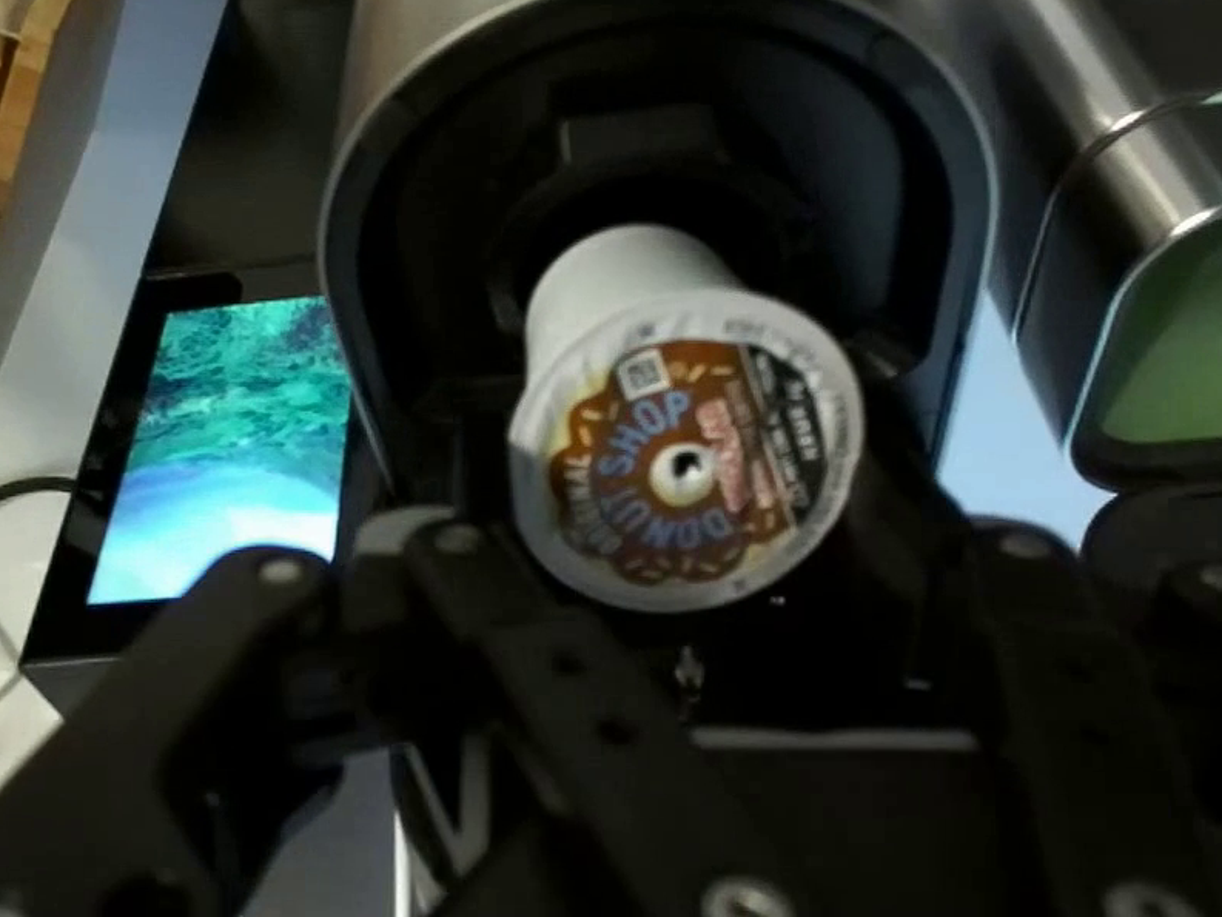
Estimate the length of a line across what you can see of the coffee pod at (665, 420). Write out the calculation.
Real size ≈ 4.8 cm
Endpoints: (520, 399), (860, 450)
Apparent size = √((860 - 520)² + (450 - 399)²) = 344 px
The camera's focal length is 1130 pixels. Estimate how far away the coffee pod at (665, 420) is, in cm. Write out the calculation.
Distance from the camera = focal length × real size / apparent size = 1130 × 4.8 / 344 = 15.8 cm
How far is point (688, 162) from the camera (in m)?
0.183
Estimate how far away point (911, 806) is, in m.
0.089
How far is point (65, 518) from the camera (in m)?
0.270
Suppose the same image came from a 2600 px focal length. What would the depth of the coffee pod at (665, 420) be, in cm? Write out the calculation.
Distance from the camera = focal length × real size / apparent size = 2600 × 4.8 / 344 = 36.3 cm
